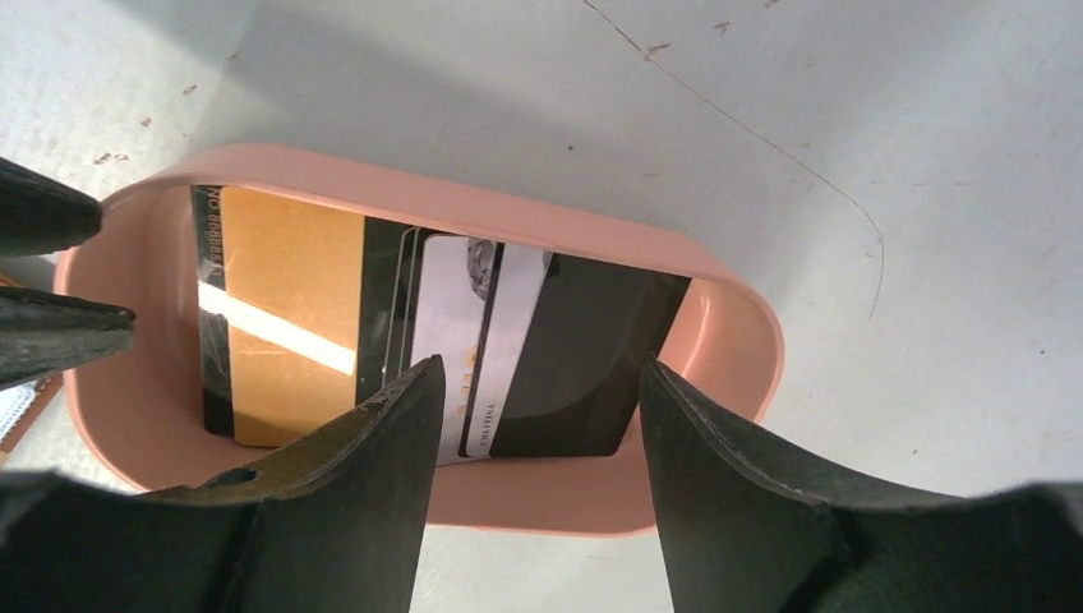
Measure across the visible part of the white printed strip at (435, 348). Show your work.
True size ≈ 2.0 cm
Endpoints: (412, 346), (476, 353)
Apparent size = √((476 − 412)² + (353 − 346)²) = 64 px
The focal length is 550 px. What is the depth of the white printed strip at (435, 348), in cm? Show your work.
Depth = focal length × true size / apparent size = 550 × 2.0 / 64 = 17.2 cm
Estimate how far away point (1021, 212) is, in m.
0.21
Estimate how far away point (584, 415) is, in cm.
20.2
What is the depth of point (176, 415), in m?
0.17
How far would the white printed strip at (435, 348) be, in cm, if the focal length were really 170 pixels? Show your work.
Depth = focal length × true size / apparent size = 170 × 2.0 / 64 = 5.3 cm
